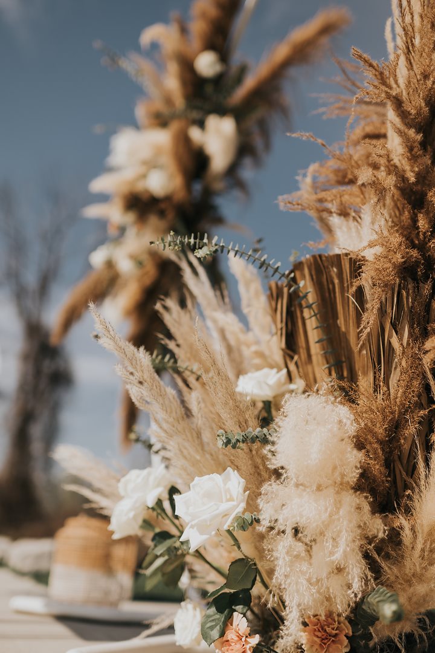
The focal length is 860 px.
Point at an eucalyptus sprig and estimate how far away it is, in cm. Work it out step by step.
Pixel: (262, 263)
Endpoints: (171, 231), (344, 361)
Size in the image = sqrt((344 - 171)^2 + (361 - 231)^2) = 216 px
Real size: about 25.6 cm
Depth = focal length * real size / size in the image = 860 * 25.6 / 216 = 101.9 cm
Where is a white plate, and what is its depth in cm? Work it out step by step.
Pixel: (92, 610)
Endpoints: (9, 605), (174, 612)
Size in the image = sqrt((174 - 9)^2 + (612 - 605)^2) = 165 px
Real size: about 30.4 cm
Depth = focal length * real size / size in the image = 860 * 30.4 / 165 = 158.4 cm
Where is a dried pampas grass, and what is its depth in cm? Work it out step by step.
Pixel: (317, 513)
Endpoints: (295, 643), (313, 393)
Size in the image = sqrt((313 - 295)^2 + (643 - 393)^2) = 251 px
Real size: about 26.8 cm
Depth = focal length * real size / size in the image = 860 * 26.8 / 251 = 91.8 cm
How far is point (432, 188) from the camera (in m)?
0.950
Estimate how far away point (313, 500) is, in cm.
91.4
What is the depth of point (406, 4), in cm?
99.4
